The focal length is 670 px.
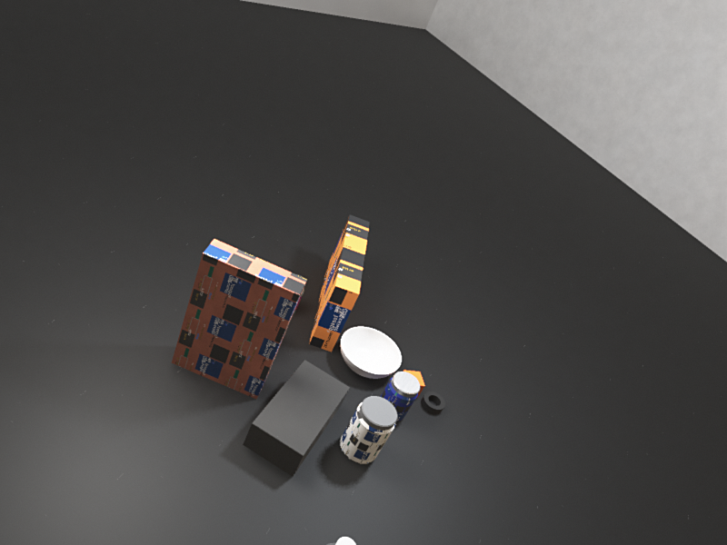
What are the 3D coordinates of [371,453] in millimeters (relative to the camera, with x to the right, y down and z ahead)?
(16, 369, 1360)

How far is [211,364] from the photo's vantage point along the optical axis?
1386 millimetres

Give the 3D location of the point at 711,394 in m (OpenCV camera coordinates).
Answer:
(1.088, 0.383, 2.091)

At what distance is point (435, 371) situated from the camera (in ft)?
5.56

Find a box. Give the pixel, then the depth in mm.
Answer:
(341, 283), 1507 mm

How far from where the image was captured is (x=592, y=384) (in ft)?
6.23

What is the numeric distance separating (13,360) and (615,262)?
2.10 metres

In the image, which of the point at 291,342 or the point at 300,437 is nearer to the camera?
the point at 300,437

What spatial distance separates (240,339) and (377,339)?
43.1 cm

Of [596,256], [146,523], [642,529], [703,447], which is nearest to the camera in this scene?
[146,523]

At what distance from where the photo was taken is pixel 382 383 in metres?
1.59

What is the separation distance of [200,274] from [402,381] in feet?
1.66

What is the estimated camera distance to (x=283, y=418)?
1311 millimetres

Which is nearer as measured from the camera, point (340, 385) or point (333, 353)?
point (340, 385)

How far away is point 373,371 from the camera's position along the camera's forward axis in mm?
1607

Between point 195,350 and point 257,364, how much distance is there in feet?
0.43

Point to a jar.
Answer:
[402,392]

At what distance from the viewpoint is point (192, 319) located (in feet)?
4.36

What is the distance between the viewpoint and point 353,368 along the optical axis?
5.069 feet
